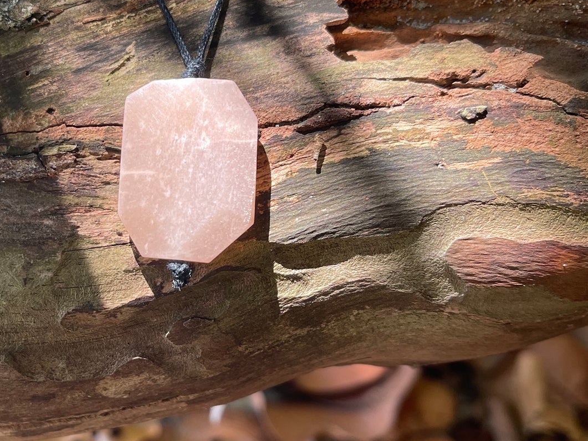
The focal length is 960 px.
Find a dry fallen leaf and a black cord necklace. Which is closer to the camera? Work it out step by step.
Dry fallen leaf: at (342, 412), depth ≈ 28.0 cm
Black cord necklace: at (188, 147), depth ≈ 18.4 cm
Depths: 18.4 < 28.0
Closer: black cord necklace
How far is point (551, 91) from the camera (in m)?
0.178
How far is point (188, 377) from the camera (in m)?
0.188
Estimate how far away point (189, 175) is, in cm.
18.3
